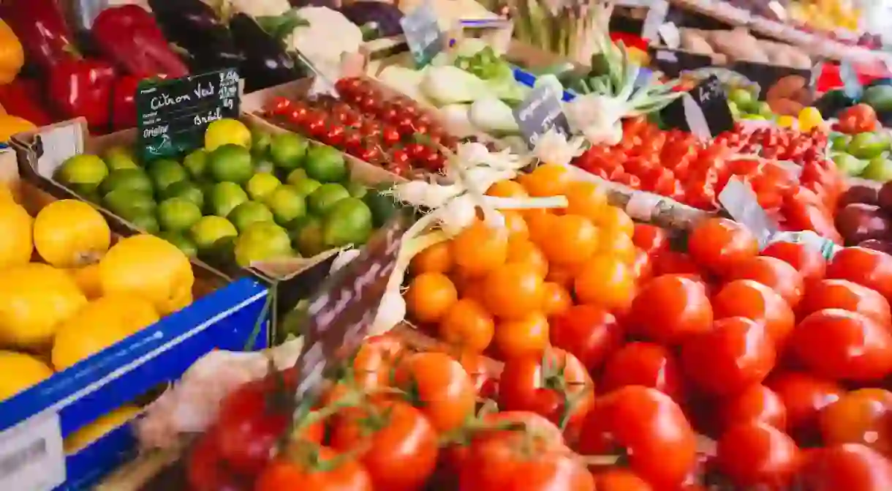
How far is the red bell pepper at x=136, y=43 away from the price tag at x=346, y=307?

~78.0 cm

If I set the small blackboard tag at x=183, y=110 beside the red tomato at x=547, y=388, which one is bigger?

The small blackboard tag is the bigger object.

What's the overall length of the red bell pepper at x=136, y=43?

I make the red bell pepper at x=136, y=43 about 12.6 cm.

